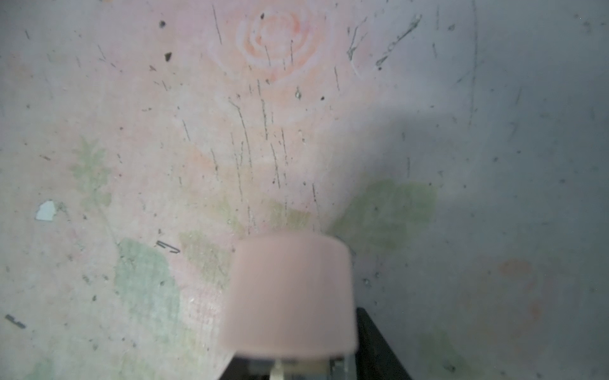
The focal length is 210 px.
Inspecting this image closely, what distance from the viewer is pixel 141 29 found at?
10.5 centimetres

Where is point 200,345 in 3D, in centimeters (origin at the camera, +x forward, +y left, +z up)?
(10.3, 5.2, -6.6)

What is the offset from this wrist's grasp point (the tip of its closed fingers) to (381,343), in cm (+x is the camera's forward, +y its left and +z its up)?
(-1.7, -2.7, 0.2)

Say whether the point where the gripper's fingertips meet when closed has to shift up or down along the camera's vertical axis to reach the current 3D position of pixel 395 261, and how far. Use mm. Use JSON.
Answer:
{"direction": "up", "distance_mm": 24}

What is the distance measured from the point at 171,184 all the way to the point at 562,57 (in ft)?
0.589

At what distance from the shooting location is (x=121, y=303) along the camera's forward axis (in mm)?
106

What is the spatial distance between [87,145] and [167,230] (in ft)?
0.190

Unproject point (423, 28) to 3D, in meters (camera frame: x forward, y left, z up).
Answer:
(0.094, -0.050, 0.070)

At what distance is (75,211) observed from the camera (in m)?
0.108

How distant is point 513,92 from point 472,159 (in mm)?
31

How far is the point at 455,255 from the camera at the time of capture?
9.4 centimetres

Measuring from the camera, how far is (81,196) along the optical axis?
10.8 cm

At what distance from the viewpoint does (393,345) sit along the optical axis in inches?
3.78

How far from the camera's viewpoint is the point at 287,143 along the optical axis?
99 millimetres

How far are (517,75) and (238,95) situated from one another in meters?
0.122

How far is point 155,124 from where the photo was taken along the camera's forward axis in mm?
104

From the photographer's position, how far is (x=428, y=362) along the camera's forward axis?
0.095 m

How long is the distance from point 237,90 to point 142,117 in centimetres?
4.9

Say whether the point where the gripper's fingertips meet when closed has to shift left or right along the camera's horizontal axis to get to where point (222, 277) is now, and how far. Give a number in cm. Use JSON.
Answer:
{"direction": "left", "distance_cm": 4.0}

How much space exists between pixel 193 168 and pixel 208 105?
0.029m

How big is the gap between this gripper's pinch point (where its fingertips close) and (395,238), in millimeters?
52

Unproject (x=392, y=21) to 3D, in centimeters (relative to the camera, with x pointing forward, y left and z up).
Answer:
(9.5, -3.7, 7.4)
